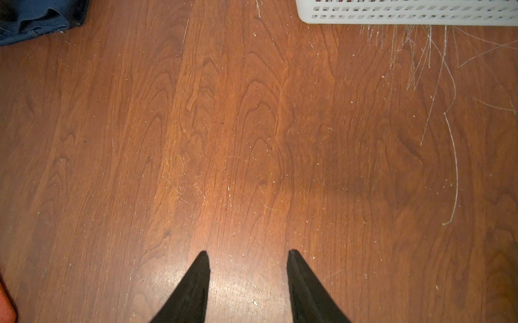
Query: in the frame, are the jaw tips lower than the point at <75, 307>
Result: No.
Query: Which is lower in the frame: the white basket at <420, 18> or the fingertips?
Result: In the frame, the fingertips appear lower than the white basket at <420, 18>.
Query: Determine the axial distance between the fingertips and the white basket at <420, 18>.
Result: About 0.189 m, forward only.
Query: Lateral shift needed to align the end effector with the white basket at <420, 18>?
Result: 0.199 m to the right, more or less.
